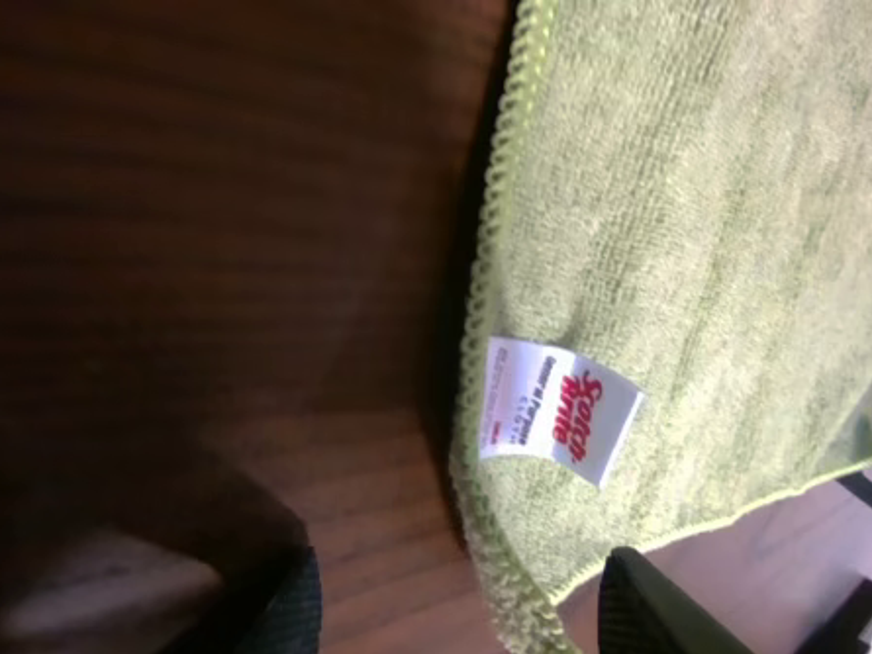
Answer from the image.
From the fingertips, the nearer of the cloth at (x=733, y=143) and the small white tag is the small white tag.
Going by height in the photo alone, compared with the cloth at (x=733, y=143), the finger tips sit lower.
